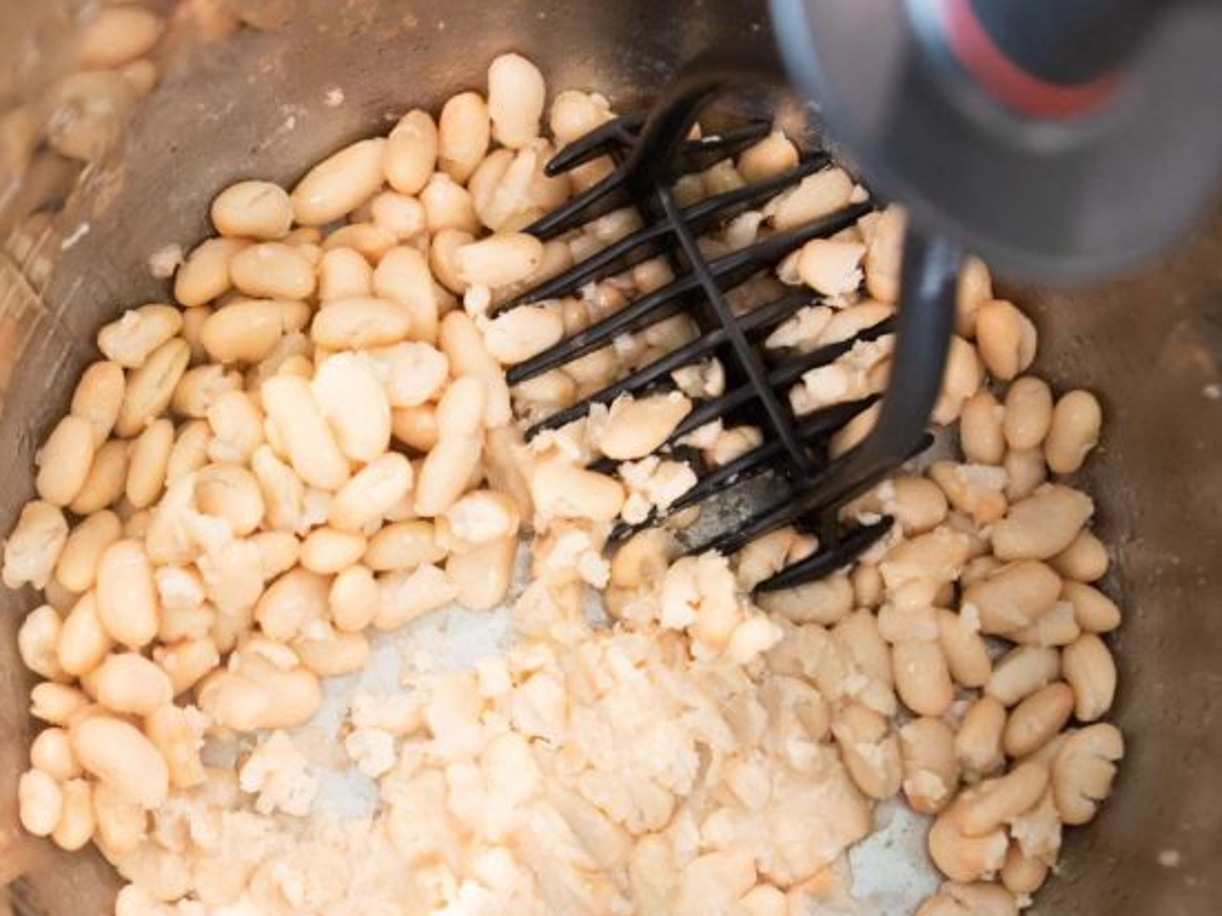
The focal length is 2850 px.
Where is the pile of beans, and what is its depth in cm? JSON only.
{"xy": [431, 500], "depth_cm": 49.9}
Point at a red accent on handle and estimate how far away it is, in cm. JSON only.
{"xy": [979, 41], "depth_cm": 32.4}
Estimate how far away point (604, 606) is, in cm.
51.5
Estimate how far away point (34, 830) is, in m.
0.468
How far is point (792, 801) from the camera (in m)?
0.502
